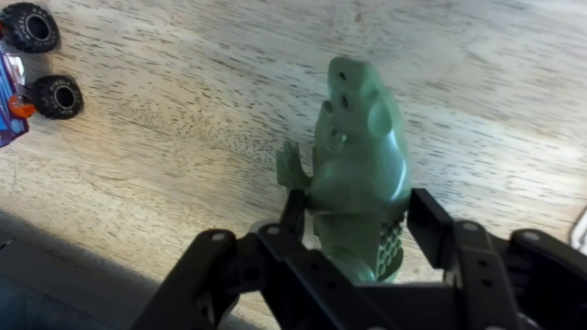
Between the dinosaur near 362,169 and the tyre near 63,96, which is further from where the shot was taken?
The more distant is the tyre.
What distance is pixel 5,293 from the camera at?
About 24.0 cm.
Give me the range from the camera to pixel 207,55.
Depth: 19.3 cm.
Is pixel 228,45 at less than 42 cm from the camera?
yes
